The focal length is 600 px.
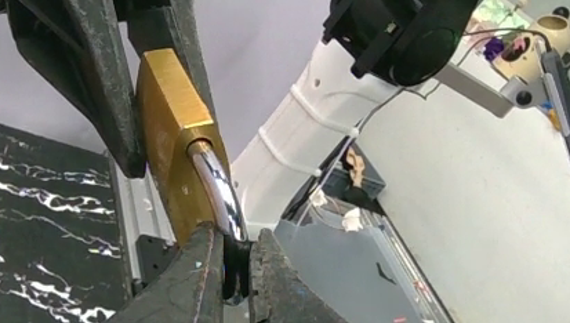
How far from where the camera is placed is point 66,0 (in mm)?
166

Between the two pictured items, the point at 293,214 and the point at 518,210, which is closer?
the point at 293,214

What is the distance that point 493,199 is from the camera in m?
2.646

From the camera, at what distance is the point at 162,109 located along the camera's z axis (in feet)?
0.522

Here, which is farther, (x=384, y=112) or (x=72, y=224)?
(x=384, y=112)

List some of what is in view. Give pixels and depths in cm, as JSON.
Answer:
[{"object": "silver shackle", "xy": [213, 185], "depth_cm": 14.2}]

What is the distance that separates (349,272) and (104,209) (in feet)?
1.334

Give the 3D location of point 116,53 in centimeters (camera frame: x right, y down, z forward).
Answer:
(-4.9, -3.2, 17.1)

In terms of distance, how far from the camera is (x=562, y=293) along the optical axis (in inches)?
90.66

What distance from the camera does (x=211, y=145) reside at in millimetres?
151

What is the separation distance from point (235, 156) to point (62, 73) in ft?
2.356

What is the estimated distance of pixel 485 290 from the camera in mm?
2550

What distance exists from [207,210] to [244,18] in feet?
2.168

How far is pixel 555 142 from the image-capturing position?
98.23 inches

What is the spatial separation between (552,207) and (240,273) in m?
2.536

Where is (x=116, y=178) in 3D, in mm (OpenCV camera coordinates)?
(-219, 22, 760)

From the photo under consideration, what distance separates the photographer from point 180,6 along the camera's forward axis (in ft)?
0.588

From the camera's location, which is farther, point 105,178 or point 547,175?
point 547,175
